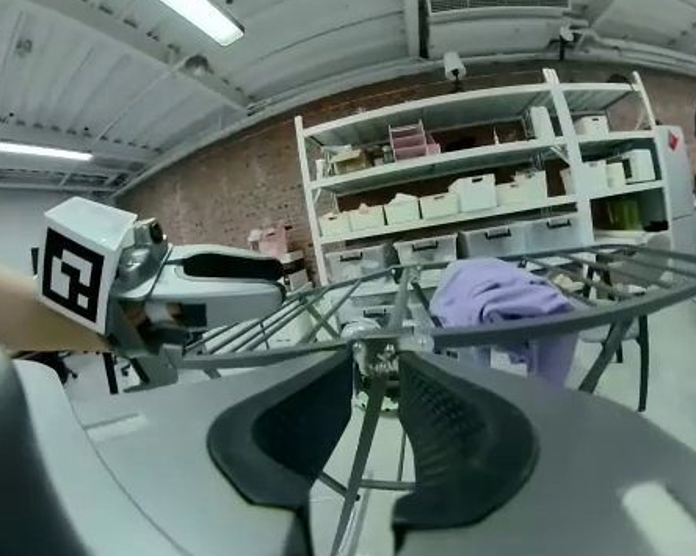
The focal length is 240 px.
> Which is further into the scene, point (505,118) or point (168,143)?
point (168,143)
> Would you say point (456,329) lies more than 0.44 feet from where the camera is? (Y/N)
Y
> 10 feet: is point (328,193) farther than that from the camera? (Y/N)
N
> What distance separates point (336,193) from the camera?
7.1 feet
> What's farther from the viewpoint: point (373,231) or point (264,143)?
point (264,143)
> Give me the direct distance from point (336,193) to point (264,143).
3.7 feet
